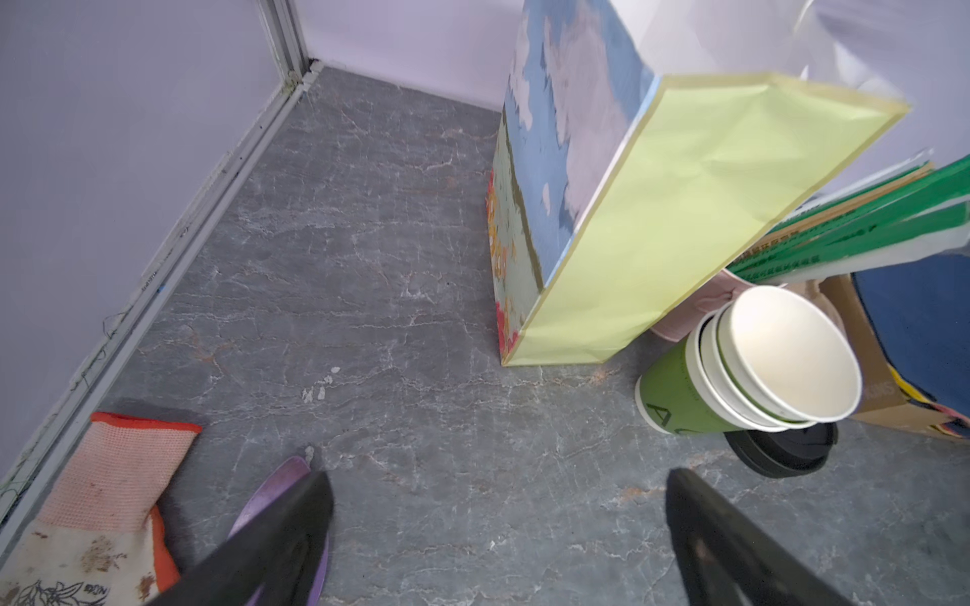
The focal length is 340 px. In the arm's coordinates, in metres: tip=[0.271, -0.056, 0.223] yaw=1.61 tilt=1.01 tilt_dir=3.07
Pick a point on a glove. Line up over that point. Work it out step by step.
Glove: at (105, 499)
Where the gripper would land: (438, 509)
Gap right in the image ~ -0.227 m
Gap up in the image ~ 0.006 m
Image right, in the arm's axes = (cos(yaw), sin(yaw)) = (cos(1.61), sin(1.61)) = (-0.039, 0.999)
Image up, in the arm's axes = (-sin(yaw), cos(yaw)) = (-0.999, -0.039)
Move = gap right * image right + gap up * image up = -0.227 * (-0.039, 0.999) + 0.006 * (-0.999, -0.039) = (0.003, -0.227) m
New position = tip + move = (0.271, -0.056) + (0.003, -0.227) = (0.274, -0.283) m
Length of the move = sqrt(0.003**2 + (-0.227)**2) = 0.227 m
Lined up before moving (within 0.02 m)? 0.227 >= 0.02, so no
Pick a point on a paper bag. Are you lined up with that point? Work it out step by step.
Paper bag: at (656, 220)
Where the gripper would land: (438, 509)
Gap right in the image ~ 0.087 m
Gap up in the image ~ 0.114 m
Image right, in the arm's axes = (cos(yaw), sin(yaw)) = (cos(1.61), sin(1.61)) = (-0.039, 0.999)
Image up, in the arm's axes = (-sin(yaw), cos(yaw)) = (-0.999, -0.039)
Move = gap right * image right + gap up * image up = 0.087 * (-0.039, 0.999) + 0.114 * (-0.999, -0.039) = (-0.117, 0.082) m
New position = tip + move = (0.271, -0.056) + (-0.117, 0.082) = (0.154, 0.026) m
Length of the move = sqrt((-0.117)**2 + 0.082**2) = 0.143 m
Lined up (within 0.02 m)? 0.143 >= 0.02, so no
